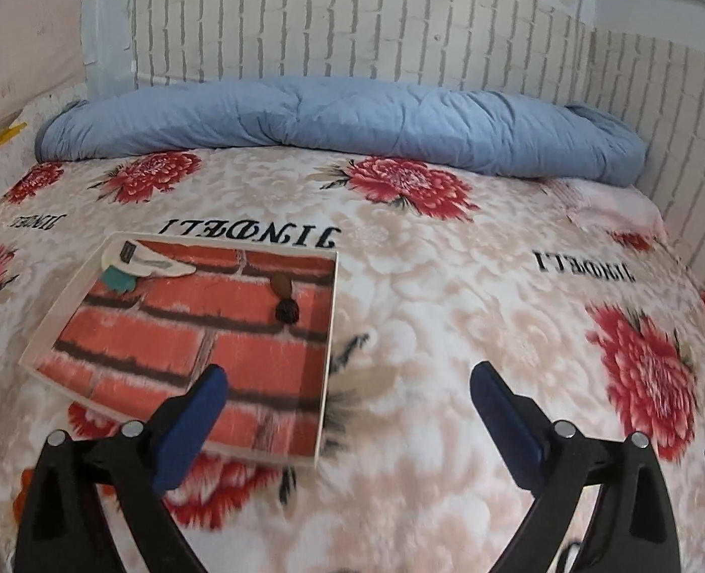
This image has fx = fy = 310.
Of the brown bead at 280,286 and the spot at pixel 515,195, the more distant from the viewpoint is the spot at pixel 515,195.
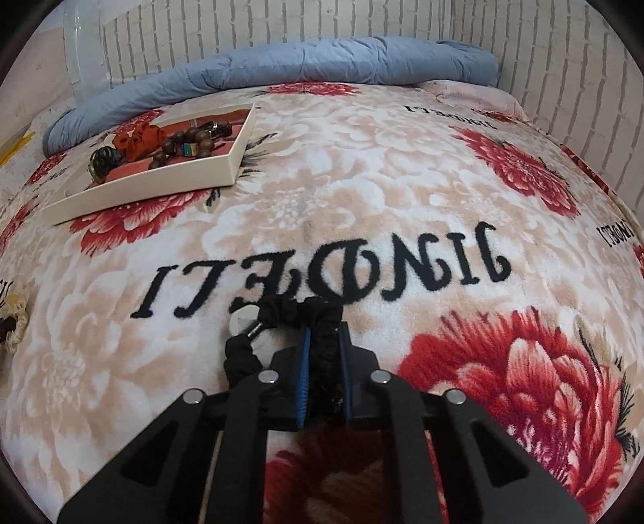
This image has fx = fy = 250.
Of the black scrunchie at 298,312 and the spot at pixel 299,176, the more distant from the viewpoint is the spot at pixel 299,176.
